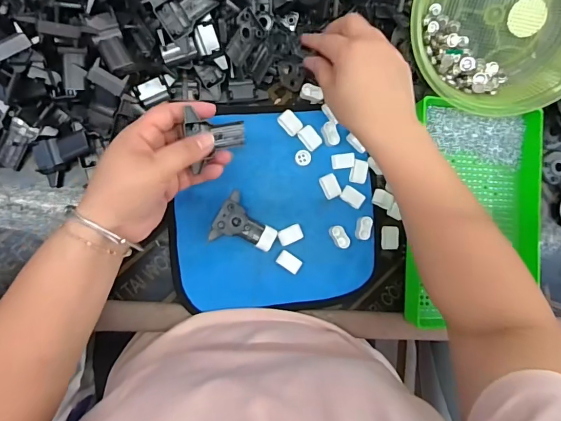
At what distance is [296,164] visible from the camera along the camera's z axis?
447mm

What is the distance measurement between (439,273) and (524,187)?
20.1 centimetres

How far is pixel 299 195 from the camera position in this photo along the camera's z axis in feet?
1.471

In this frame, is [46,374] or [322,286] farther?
[322,286]

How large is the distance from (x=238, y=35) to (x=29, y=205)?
0.264 metres

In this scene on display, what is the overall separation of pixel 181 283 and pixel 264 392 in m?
0.179

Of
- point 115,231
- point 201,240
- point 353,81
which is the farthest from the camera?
point 201,240

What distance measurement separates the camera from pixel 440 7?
0.445 m

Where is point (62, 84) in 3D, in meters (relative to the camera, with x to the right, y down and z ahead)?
(-0.203, -0.117, 0.383)

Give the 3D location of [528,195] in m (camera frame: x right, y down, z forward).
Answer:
(0.283, -0.017, 0.468)

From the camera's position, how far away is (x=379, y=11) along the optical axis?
452 mm

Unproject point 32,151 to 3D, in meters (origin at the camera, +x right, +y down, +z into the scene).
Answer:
(-0.241, -0.057, 0.400)

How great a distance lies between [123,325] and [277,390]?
0.640 ft

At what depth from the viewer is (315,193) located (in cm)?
45.0

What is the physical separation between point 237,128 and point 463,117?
0.864ft

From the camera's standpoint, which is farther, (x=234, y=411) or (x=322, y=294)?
(x=322, y=294)

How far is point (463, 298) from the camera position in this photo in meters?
0.344

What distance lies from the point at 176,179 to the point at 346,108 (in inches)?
6.40

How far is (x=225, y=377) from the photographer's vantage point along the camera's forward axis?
0.977 ft

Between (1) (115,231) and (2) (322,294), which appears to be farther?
(2) (322,294)

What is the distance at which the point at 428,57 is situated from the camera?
0.452m

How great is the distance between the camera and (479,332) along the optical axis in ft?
1.099

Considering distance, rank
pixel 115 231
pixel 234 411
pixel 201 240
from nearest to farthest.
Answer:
pixel 234 411
pixel 115 231
pixel 201 240
